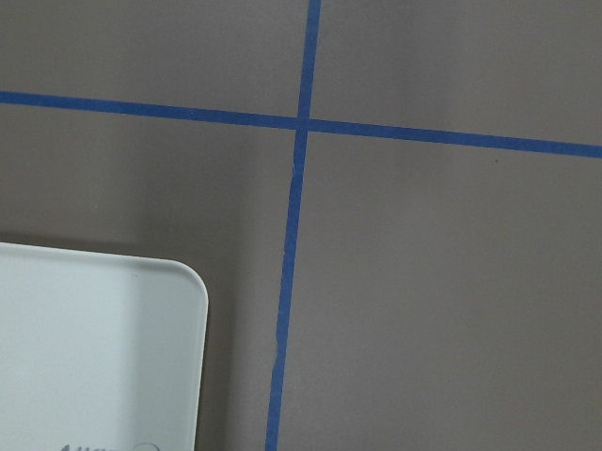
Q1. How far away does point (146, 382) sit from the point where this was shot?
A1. 37 centimetres, roughly.

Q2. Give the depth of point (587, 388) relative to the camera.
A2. Estimated at 37 centimetres.

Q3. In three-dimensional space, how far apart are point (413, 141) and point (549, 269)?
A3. Somewhere around 16 centimetres.

